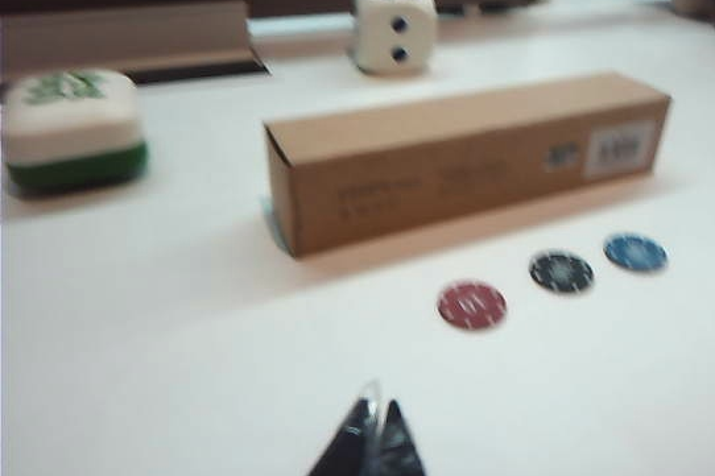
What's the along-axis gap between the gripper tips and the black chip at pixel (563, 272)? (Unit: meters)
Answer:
About 0.230 m
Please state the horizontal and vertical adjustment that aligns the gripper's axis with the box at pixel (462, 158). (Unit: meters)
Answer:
0.025 m right, 0.093 m down
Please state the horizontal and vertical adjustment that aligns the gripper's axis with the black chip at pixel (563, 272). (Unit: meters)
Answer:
0.087 m right, 0.144 m down
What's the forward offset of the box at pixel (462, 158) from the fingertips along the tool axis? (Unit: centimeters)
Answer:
About 28.2 cm
